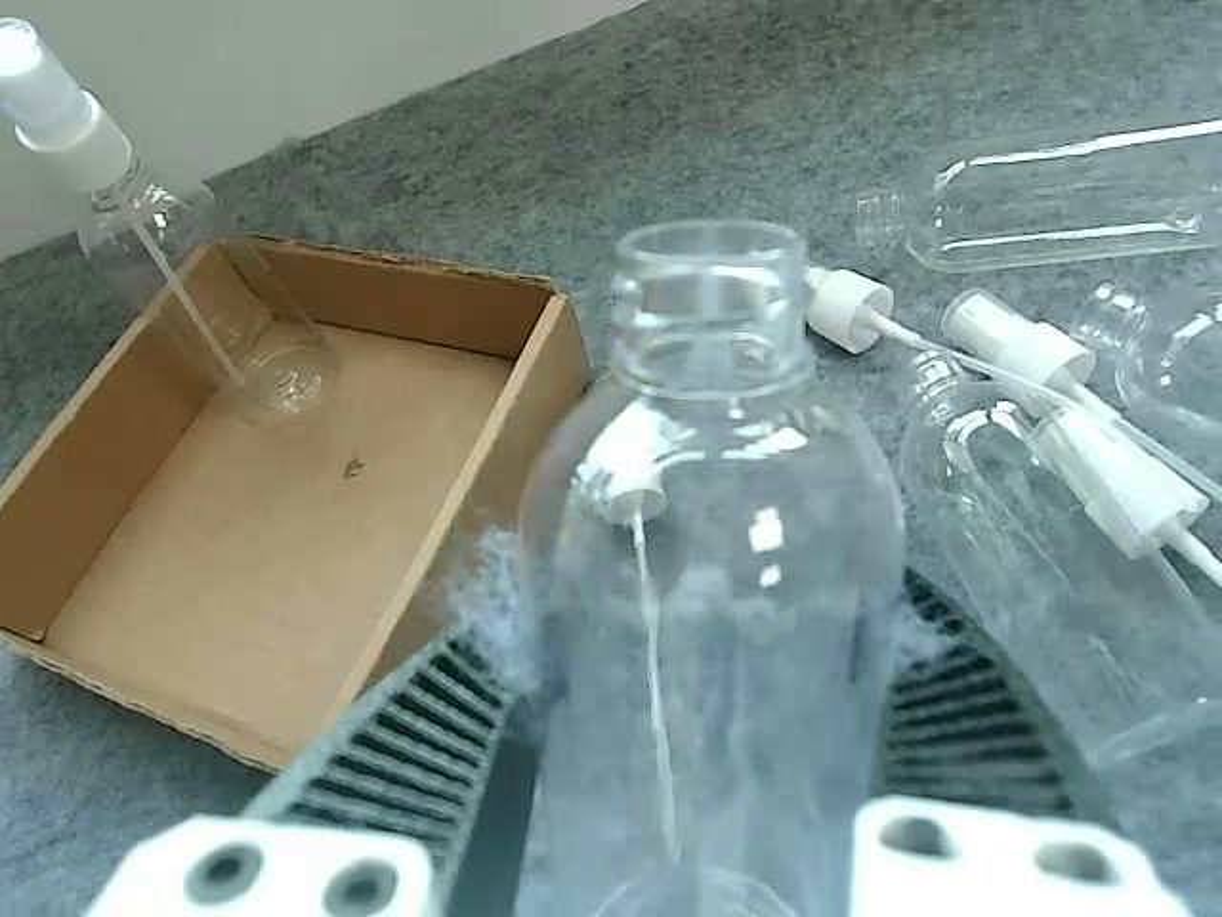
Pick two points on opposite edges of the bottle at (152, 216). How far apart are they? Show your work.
Physical span ≈ 3.5 cm
Endpoints: (98, 269), (184, 187)
Apparent span = sqrt((184 - 98)^2 + (269 - 187)^2) = 119 px
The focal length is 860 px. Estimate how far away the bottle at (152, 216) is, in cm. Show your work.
Distance from the camera = focal length * physical span / apparent span = 860 * 3.5 / 119 = 25.3 cm
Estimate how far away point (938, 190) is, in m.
0.310
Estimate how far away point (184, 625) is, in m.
0.278
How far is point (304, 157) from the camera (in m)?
0.407
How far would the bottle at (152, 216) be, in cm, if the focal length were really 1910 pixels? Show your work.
Distance from the camera = focal length * physical span / apparent span = 1910 * 3.5 / 119 = 56.2 cm
